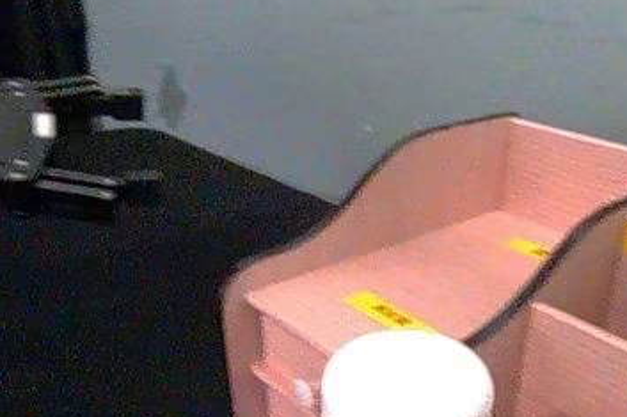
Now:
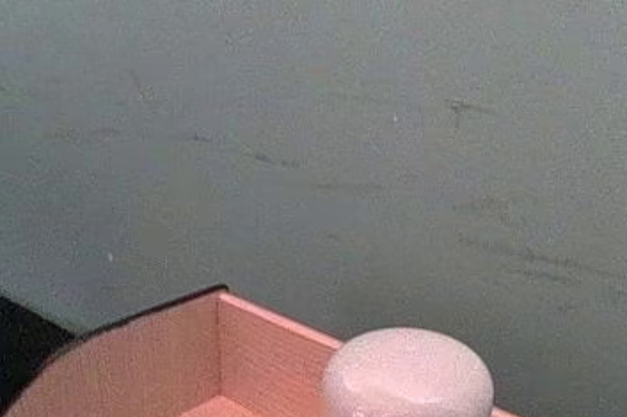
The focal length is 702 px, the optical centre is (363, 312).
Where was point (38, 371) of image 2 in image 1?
[389, 154]
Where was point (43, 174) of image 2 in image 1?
[313, 57]
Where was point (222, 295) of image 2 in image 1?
[514, 119]
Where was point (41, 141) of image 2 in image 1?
[315, 26]
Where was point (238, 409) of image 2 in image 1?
[515, 217]
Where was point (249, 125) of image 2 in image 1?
out of view
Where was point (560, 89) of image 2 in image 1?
out of view
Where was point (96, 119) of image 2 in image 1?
[373, 1]
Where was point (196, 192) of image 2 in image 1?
[463, 58]
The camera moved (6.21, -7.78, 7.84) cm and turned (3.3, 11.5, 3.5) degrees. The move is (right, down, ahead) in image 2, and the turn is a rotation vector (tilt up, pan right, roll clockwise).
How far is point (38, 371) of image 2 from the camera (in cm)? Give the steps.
In image 1: (389, 154)
Lens distortion: small
With the camera's turn undone = (389, 154) rotated by (-3.3, -11.5, -3.5) degrees = (239, 197)
Disparity in x = 239 - 38 = 201 px
Pixels from centre = 239 - 363 = -124 px
Depth = (focal length · move right - pixels from centre · move ahead) / disparity = (702 · 6.21 - (-124) · 7.84) / 201 = (4359.42 - (-972.16)) / 201 = 5331.58 / 201 = 26.5 cm
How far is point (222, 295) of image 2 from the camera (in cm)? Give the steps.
In image 1: (514, 119)
Lens distortion: small
With the camera's turn undone = (514, 119) rotated by (-3.3, -11.5, -3.5) degrees = (359, 161)
Disparity in x = 359 - 222 = 137 px
Pixels from centre = 359 - 363 = -4 px
Depth = (focal length · move right - pixels from centre · move ahead) / disparity = (702 · 6.21 - (-4) · 7.84) / 137 = (4359.42 - (-31.36)) / 137 = 4390.78 / 137 = 32.0 cm
